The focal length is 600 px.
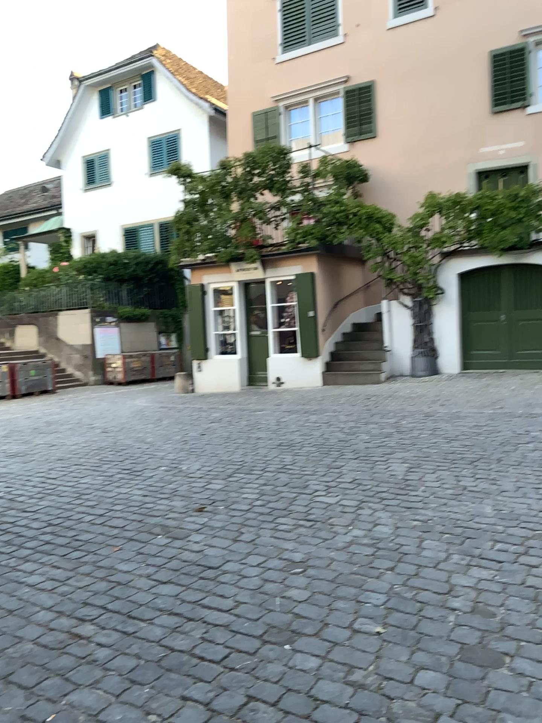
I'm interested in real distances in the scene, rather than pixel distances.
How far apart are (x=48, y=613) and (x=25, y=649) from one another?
1.03ft

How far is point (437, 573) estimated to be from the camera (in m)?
3.08

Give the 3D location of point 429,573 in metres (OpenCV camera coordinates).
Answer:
(0.82, 1.13, 3.08)

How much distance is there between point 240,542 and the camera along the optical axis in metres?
3.69

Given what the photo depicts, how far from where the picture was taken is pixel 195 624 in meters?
2.72

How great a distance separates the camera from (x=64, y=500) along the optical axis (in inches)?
192

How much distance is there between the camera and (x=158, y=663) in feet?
8.00

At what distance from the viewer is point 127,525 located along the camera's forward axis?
414 centimetres

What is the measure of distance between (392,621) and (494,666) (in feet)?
1.54

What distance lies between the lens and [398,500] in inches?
168

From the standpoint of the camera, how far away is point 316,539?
11.9 feet

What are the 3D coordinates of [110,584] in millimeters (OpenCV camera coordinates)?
(-846, 1224, 3186)

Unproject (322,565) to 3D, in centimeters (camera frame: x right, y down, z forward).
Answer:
(28, 114, 326)

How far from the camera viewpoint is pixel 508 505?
3.99 metres
